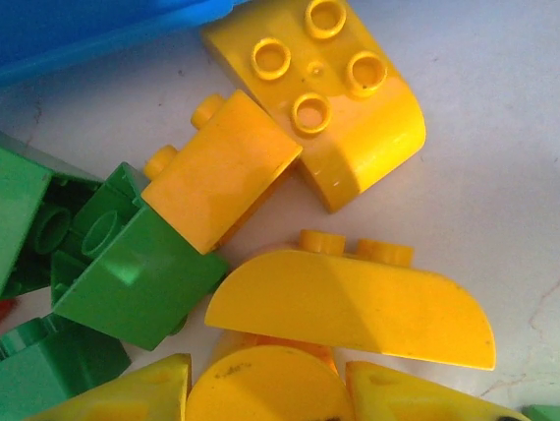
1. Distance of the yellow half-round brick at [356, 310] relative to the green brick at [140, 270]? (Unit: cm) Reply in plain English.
It's about 4.8 cm.
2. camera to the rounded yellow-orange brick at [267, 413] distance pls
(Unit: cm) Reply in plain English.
I'd say 7.7 cm.
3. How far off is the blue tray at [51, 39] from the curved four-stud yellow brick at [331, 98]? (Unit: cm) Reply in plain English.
Straight line: 6.4 cm.
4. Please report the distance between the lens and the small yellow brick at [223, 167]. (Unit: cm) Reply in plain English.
Roughly 8.1 cm from the viewpoint.
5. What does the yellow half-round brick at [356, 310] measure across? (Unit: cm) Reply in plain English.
I'd put it at 1.9 cm.
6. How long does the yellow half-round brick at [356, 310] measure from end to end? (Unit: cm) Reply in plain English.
Maybe 5.8 cm.
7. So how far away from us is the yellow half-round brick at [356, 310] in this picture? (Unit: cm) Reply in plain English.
That's 8.2 cm.
